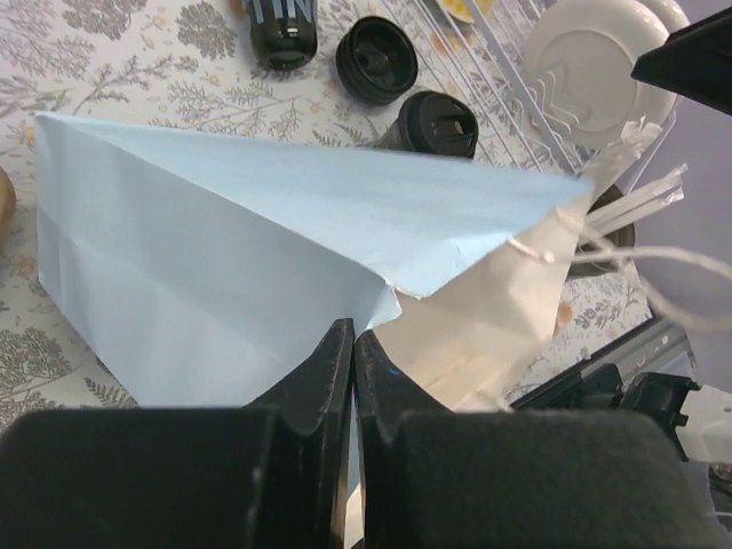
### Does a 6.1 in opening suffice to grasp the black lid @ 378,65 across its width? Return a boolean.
True

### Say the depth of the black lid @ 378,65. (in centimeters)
Roughly 50.1 cm.

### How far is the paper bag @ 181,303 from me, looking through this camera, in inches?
It's roughly 8.5 in from the lens.

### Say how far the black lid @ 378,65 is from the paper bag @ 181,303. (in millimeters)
About 395 mm apart.

